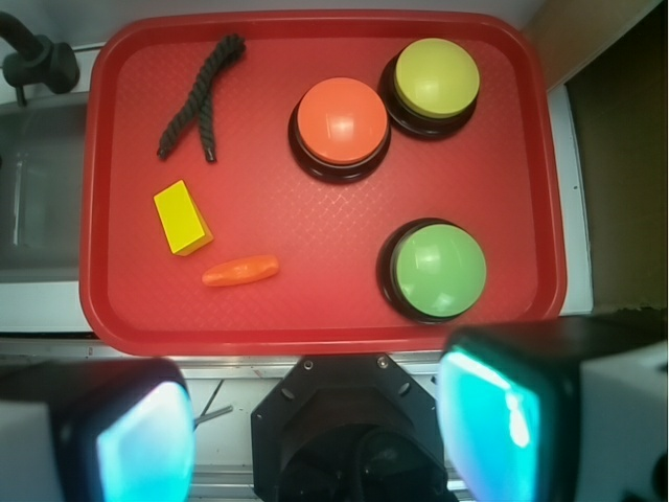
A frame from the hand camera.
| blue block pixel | Can't see any blue block. |
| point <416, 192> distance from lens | 0.30 m. |
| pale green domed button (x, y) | <438, 270> |
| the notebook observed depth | Notebook not visible. |
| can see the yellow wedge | Yes. |
